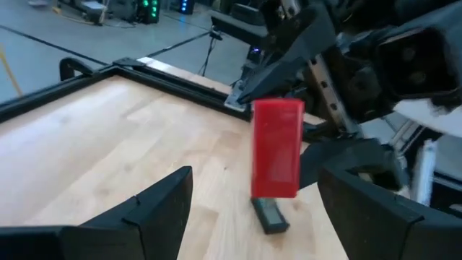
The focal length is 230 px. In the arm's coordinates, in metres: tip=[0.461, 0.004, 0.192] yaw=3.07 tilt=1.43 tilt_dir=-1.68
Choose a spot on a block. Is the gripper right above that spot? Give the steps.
Block: at (276, 147)
Spot straight below the gripper: below the image
Gap right in the image ≈ 0.014 m
Gap up in the image ≈ 0.025 m
Image right, in the arm's axes = (cos(yaw), sin(yaw)) = (cos(3.07), sin(3.07)) = (-0.997, 0.072)
Image up, in the arm's axes = (-sin(yaw), cos(yaw)) = (-0.072, -0.997)
Move = gap right × image right + gap up × image up = 0.014 × (-0.997, 0.072) + 0.025 × (-0.072, -0.997) = (-0.016, -0.024) m
Goal = tip + move = (0.461, 0.004) + (-0.016, -0.024) = (0.445, -0.020) m
Length of the move = √((-0.016)² + (-0.024)²) = 0.029 m
Lined up (within 0.02 m)? 0.029 ≥ 0.02, so no
